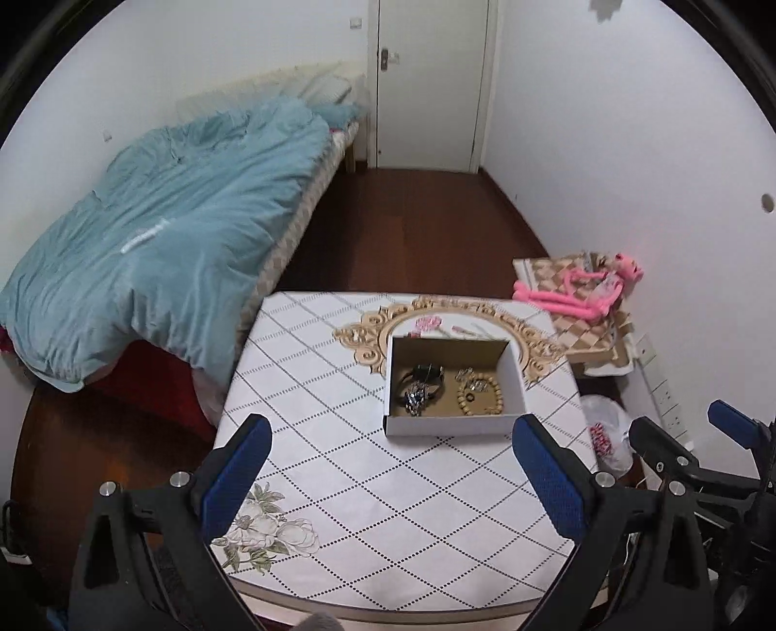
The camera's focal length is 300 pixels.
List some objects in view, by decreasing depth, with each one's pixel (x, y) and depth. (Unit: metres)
- pink plush toy: [623, 272]; 0.754 m
- white plastic bag: [608, 424]; 0.682 m
- white cardboard box: [501, 358]; 0.444 m

